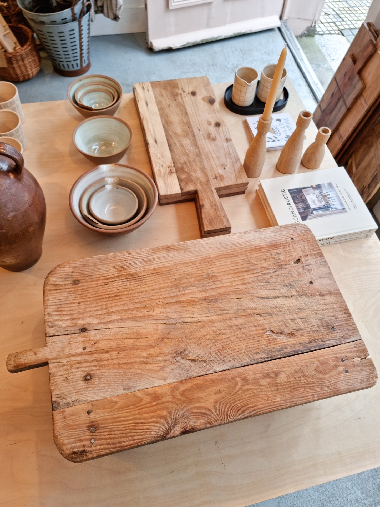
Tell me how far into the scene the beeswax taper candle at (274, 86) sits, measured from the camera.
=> 113.5 centimetres
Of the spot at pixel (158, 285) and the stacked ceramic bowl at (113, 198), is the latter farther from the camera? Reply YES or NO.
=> YES
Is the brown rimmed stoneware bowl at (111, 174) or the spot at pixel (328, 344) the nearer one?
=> The spot at pixel (328, 344)
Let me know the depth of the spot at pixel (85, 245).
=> 122.5 centimetres
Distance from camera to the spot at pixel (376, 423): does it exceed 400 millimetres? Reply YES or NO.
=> YES
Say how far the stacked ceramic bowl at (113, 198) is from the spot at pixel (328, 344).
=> 60.8 centimetres
